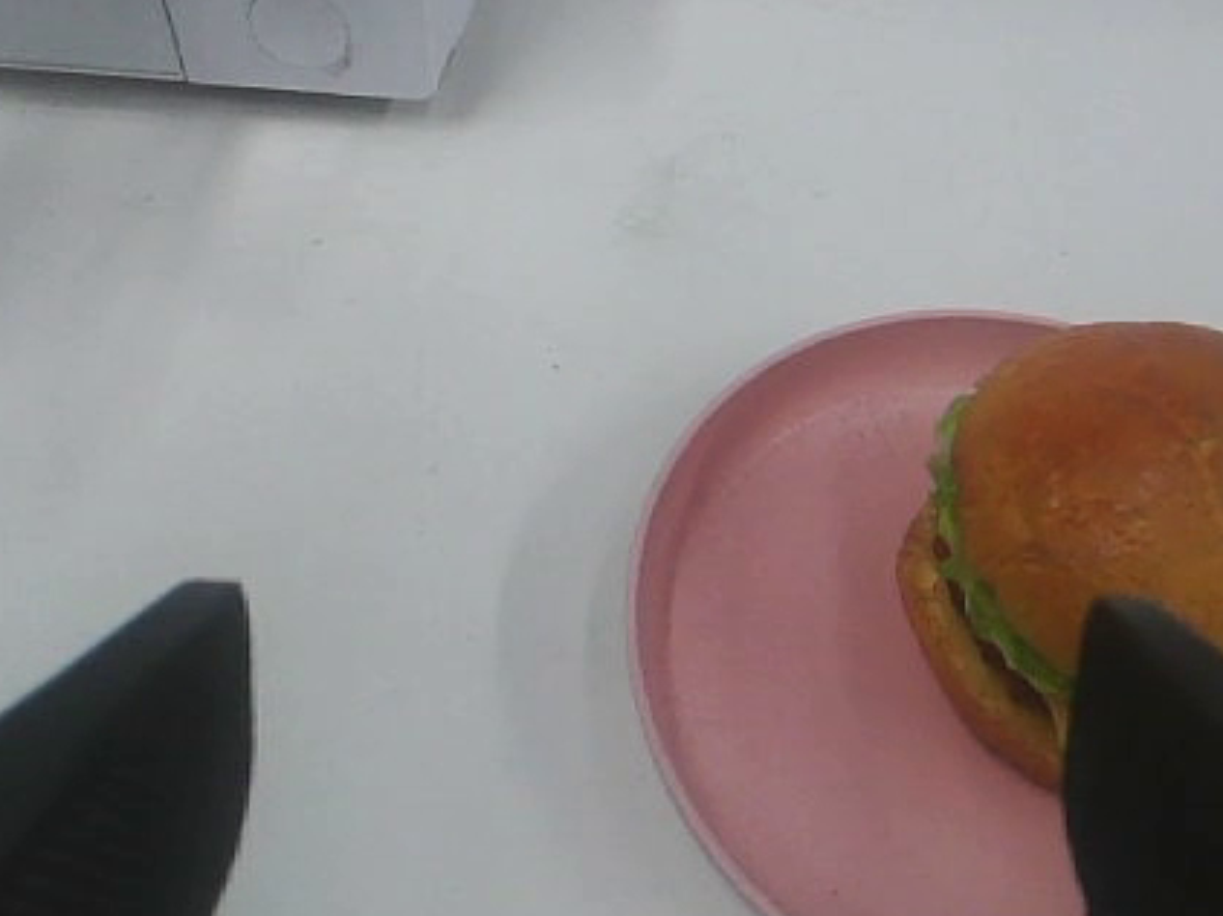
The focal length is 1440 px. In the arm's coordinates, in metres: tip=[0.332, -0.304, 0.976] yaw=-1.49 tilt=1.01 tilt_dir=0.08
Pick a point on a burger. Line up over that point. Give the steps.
Burger: pixel (1160, 514)
Spot straight below the gripper: below the image
Error right in the image ≈ 0.104 m
Error up in the image ≈ 0.100 m
Image right, in the arm's axes = (cos(yaw), sin(yaw)) = (cos(-1.49), sin(-1.49)) = (0.081, -0.997)
Image up, in the arm's axes = (-sin(yaw), cos(yaw)) = (0.997, 0.081)
Move = error right × image right + error up × image up = 0.104 × (0.081, -0.997) + 0.100 × (0.997, 0.081) = (0.108, -0.096) m
Goal = tip + move = (0.332, -0.304) + (0.108, -0.096) = (0.440, -0.400) m
Length of the move = √(0.108² + (-0.096)²) = 0.144 m
Lined up before moving (within 0.02 m)? 0.144 ≥ 0.02, so no
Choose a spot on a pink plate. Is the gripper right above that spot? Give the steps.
Pink plate: pixel (792, 633)
Spot straight below the gripper: below the image
Error right in the image ≈ 0.038 m
Error up in the image ≈ 0.117 m
Image right, in the arm's axes = (cos(yaw), sin(yaw)) = (cos(-1.49), sin(-1.49)) = (0.081, -0.997)
Image up, in the arm's axes = (-sin(yaw), cos(yaw)) = (0.997, 0.081)
Move = error right × image right + error up × image up = 0.038 × (0.081, -0.997) + 0.117 × (0.997, 0.081) = (0.120, -0.028) m
Goal = tip + move = (0.332, -0.304) + (0.120, -0.028) = (0.452, -0.332) m
Length of the move = √(0.120² + (-0.028)²) = 0.123 m
Lined up (within 0.02 m)? 0.123 ≥ 0.02, so no
